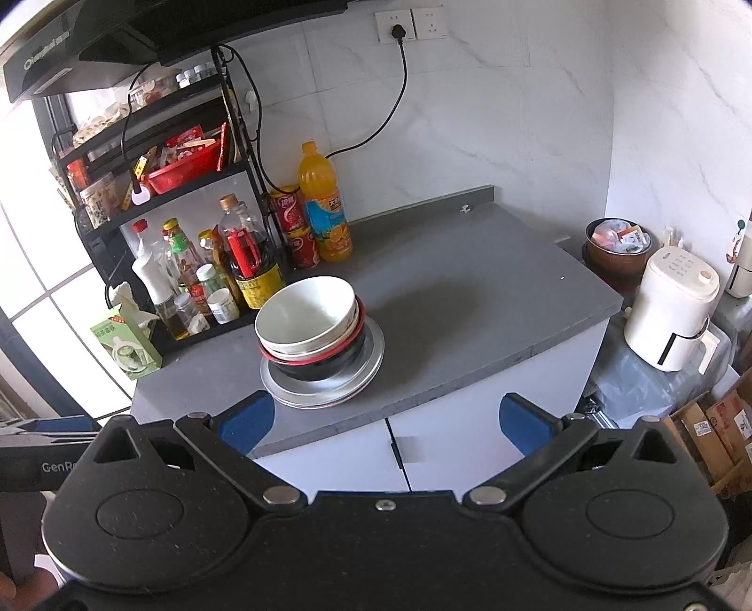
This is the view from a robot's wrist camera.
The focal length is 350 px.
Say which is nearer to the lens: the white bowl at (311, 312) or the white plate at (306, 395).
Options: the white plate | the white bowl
the white plate
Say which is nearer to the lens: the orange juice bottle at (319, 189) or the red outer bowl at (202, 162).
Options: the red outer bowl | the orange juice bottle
the red outer bowl
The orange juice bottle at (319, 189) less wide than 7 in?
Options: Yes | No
Yes
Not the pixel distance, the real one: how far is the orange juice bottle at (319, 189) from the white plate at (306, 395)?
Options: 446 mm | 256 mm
446 mm
